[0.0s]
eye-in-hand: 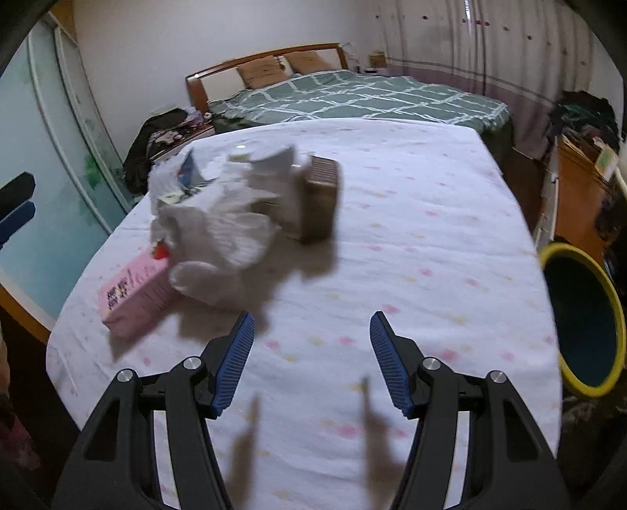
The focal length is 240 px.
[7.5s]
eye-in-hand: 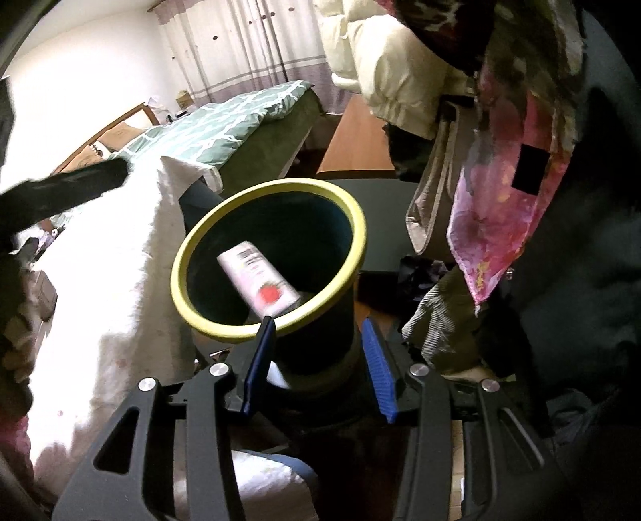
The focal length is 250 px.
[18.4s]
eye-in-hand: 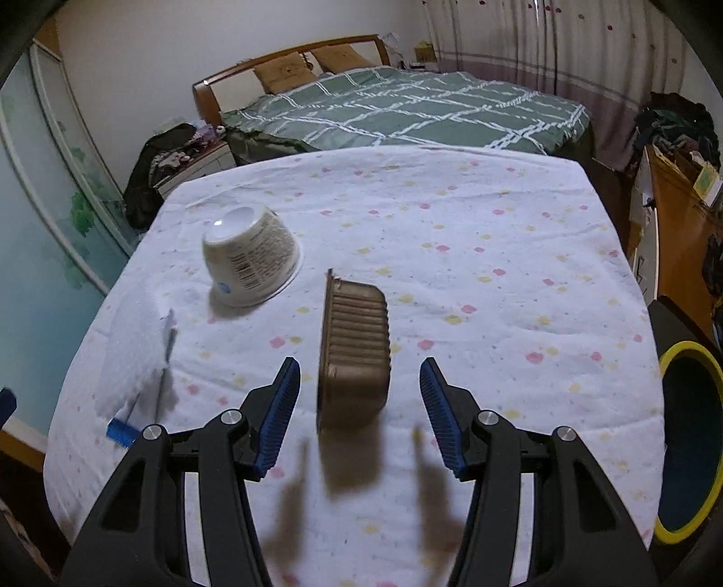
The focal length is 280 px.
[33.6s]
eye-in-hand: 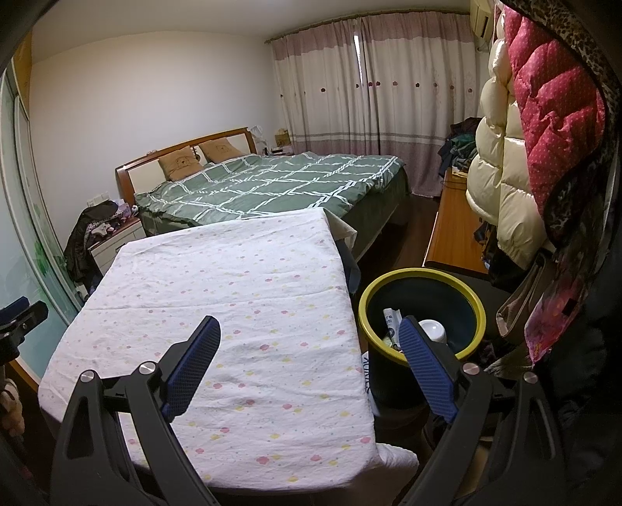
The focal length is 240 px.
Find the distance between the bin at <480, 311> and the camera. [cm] ~33.7 centimetres.
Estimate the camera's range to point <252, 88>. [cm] ~288.1 centimetres.
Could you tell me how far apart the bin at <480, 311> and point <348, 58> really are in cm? ~338.4 centimetres.
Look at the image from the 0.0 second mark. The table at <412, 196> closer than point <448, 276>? No.
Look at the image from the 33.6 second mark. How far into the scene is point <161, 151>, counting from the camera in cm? ~211.2 centimetres.
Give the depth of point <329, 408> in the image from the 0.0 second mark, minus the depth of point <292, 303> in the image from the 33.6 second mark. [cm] -23.3 centimetres.
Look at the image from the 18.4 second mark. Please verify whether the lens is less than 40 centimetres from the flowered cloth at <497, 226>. Yes.
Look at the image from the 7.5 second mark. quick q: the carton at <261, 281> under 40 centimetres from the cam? Yes.
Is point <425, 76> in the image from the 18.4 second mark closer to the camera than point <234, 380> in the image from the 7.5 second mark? No.
